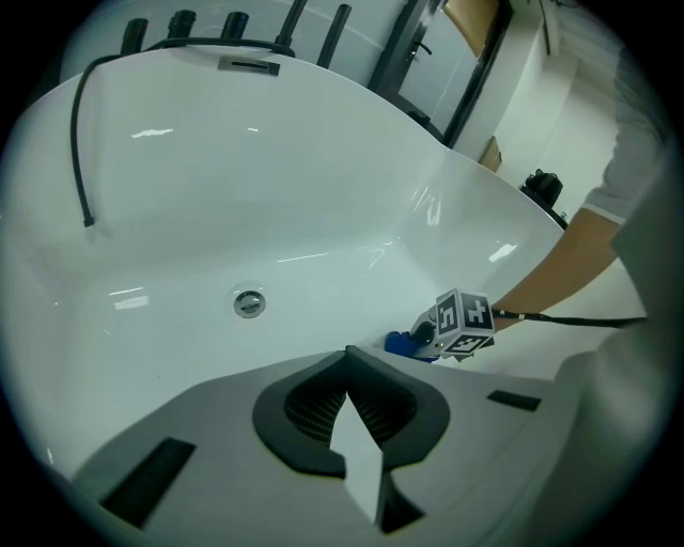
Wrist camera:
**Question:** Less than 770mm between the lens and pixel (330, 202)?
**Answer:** yes

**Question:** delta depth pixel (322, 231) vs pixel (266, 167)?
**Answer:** 168mm farther.

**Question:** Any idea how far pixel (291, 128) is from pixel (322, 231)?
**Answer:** It comes to 254mm.

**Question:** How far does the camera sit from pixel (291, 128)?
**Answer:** Maybe 238mm.

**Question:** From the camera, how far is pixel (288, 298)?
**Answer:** Roughly 340mm.

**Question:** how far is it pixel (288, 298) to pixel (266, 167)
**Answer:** Around 275mm.

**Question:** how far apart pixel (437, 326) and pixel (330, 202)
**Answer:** approx 361mm

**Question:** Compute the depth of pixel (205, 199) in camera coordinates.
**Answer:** Looks like 230mm.

